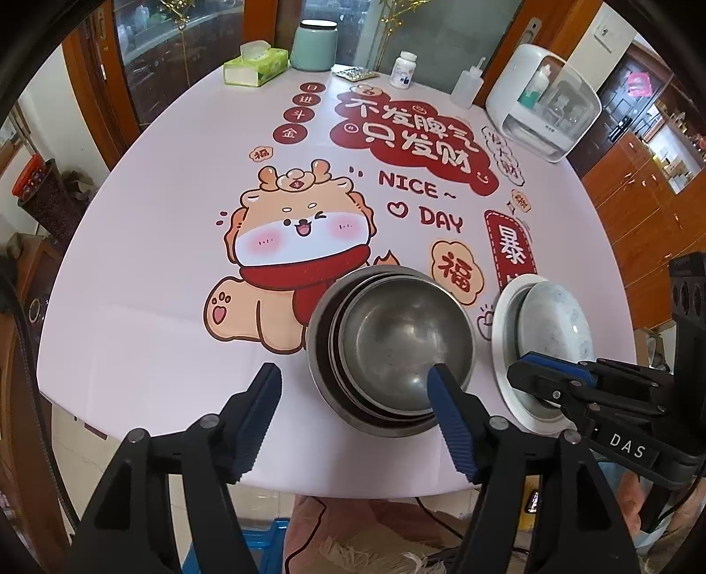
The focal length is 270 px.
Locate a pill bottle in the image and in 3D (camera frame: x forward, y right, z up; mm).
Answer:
(404, 69), at (465, 127, 550)

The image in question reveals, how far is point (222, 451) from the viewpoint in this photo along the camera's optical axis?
0.223 ft

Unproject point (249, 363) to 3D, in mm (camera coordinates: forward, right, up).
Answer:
(244, -98, -61)

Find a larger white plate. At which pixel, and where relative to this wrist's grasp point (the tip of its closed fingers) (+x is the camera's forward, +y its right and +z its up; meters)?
(501, 336), offset (0.157, 0.180, -0.009)

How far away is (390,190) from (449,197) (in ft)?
0.325

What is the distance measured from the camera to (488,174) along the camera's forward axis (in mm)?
439

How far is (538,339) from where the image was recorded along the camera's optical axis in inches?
11.85

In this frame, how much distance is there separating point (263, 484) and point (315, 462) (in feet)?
0.183

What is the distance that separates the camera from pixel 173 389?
0.711ft

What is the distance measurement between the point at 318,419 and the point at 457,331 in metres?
0.150

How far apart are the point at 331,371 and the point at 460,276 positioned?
0.713 feet

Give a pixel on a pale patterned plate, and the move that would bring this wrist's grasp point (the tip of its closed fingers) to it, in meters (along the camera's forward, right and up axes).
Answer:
(556,327), offset (0.185, 0.304, -0.006)

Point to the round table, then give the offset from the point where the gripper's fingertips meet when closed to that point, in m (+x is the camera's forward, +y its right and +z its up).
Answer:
(133, 309), offset (0.103, -0.245, 0.023)

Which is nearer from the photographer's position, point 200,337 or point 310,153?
point 200,337

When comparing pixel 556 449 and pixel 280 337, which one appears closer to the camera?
pixel 556 449

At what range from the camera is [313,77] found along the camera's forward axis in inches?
18.84

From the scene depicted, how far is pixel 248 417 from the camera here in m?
0.082

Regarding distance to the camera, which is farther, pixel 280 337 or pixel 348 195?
pixel 348 195

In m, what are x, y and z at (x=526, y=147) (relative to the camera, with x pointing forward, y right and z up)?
(0.543, 0.480, 0.416)

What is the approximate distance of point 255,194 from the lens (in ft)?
1.038

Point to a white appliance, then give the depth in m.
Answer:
(543, 104), 0.422 m

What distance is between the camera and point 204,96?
15.60 inches

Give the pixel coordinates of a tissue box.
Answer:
[256, 64]
